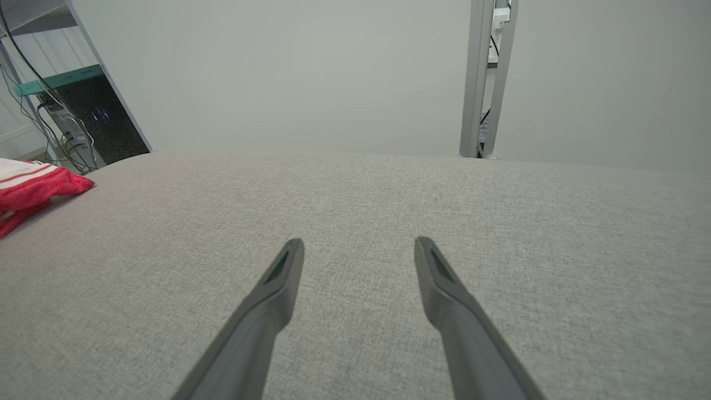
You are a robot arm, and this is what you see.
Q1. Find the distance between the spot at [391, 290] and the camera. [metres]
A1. Close to 0.155 metres.

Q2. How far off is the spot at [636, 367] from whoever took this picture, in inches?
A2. Estimated at 4.3 inches.

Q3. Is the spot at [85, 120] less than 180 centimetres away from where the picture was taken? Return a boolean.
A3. True

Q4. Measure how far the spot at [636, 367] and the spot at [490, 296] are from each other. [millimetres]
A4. I'd say 63 millimetres.

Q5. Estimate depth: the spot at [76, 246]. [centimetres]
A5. The camera is 24.1 centimetres from the spot at [76, 246].

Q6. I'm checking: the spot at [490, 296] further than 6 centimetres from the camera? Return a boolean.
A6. True

